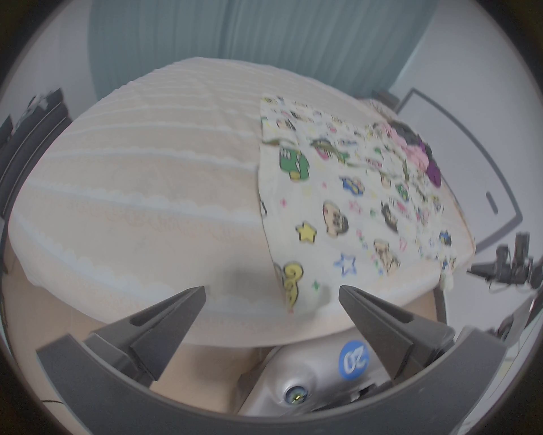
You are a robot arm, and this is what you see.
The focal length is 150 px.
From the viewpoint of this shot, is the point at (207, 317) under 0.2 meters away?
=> yes
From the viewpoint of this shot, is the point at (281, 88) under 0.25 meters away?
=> no
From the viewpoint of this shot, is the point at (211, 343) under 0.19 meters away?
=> yes
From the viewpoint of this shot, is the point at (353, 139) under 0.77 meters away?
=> yes
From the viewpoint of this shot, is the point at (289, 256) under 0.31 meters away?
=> yes
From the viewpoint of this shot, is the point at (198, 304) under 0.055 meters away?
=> no
